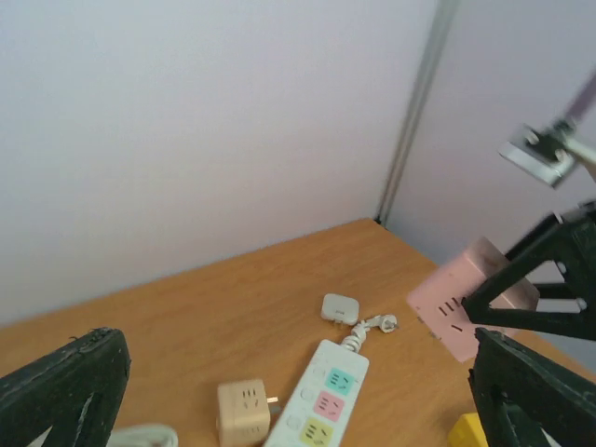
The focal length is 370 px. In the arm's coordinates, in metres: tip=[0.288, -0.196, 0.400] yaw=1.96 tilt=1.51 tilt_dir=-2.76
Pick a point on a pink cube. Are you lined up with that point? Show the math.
Pink cube: pixel (441, 294)
Going straight down, the gripper lands: below the picture
Offset right in the picture ≈ 0.109 m
Offset up in the picture ≈ 0.129 m
Picture right, in the arm's axes = (cos(yaw), sin(yaw)) = (cos(1.96), sin(1.96)) = (-0.379, 0.925)
Picture up, in the arm's axes = (-sin(yaw), cos(yaw)) = (-0.925, -0.379)
Move = offset right · picture right + offset up · picture up = 0.109 · (-0.379, 0.925) + 0.129 · (-0.925, -0.379) = (-0.161, 0.052) m
Target = tip + move = (0.288, -0.196) + (-0.161, 0.052) = (0.127, -0.144) m
Length of the move = √((-0.161)² + 0.052²) = 0.169 m
Lined up (within 0.02 m)? 0.169 ≥ 0.02, so no
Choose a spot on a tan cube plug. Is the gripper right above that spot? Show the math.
Tan cube plug: pixel (244, 410)
Going straight down, the gripper lands: below the picture
Offset right in the picture ≈ -0.027 m
Offset up in the picture ≈ 0.195 m
Picture right, in the arm's axes = (cos(yaw), sin(yaw)) = (cos(1.96), sin(1.96)) = (-0.379, 0.925)
Picture up, in the arm's axes = (-sin(yaw), cos(yaw)) = (-0.925, -0.379)
Move = offset right · picture right + offset up · picture up = -0.027 · (-0.379, 0.925) + 0.195 · (-0.925, -0.379) = (-0.170, -0.099) m
Target = tip + move = (0.288, -0.196) + (-0.170, -0.099) = (0.118, -0.295) m
Length of the move = √((-0.170)² + (-0.099)²) = 0.197 m
Lined up (within 0.02 m)? 0.197 ≥ 0.02, so no
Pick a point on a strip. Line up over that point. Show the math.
Strip: pixel (321, 391)
Going straight down, the gripper lands: below the picture
Offset right in the picture ≈ 0.071 m
Offset up in the picture ≈ 0.247 m
Picture right, in the arm's axes = (cos(yaw), sin(yaw)) = (cos(1.96), sin(1.96)) = (-0.379, 0.925)
Picture up, in the arm's axes = (-sin(yaw), cos(yaw)) = (-0.925, -0.379)
Move = offset right · picture right + offset up · picture up = 0.071 · (-0.379, 0.925) + 0.247 · (-0.925, -0.379) = (-0.255, -0.028) m
Target = tip + move = (0.288, -0.196) + (-0.255, -0.028) = (0.033, -0.224) m
Length of the move = √((-0.255)² + (-0.028)²) = 0.257 m
Lined up before moving (within 0.02 m)? 0.257 ≥ 0.02, so no
